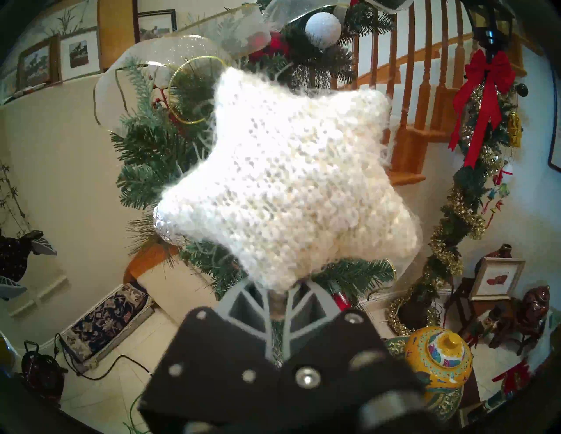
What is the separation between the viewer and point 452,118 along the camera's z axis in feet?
2.547

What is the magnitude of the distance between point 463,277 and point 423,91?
44.13 inches

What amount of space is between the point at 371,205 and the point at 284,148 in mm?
41

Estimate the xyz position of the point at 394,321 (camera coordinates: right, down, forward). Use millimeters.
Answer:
(725, 662, 1218)

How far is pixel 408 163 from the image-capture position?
0.894 metres

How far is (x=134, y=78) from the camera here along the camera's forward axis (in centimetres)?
18.1

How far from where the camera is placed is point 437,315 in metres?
1.193

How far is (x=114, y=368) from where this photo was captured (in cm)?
103.9

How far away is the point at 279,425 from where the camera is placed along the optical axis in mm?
39

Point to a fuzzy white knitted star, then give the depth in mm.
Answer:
[288, 181], 76 mm

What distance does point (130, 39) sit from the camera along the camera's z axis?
1066mm

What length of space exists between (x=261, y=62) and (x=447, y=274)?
1.191m

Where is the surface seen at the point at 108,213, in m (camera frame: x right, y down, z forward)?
(-1.086, -0.009, 1.261)

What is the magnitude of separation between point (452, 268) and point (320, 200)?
1.171 m

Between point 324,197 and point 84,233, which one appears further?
point 84,233

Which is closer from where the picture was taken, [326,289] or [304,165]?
[304,165]

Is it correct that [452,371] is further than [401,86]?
No

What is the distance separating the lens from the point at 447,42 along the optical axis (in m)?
0.668
